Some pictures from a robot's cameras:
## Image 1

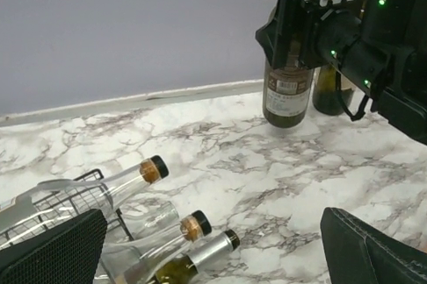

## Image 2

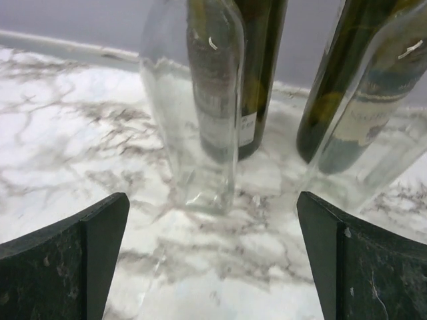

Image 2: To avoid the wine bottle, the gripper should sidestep left.
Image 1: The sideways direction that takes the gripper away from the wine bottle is right.
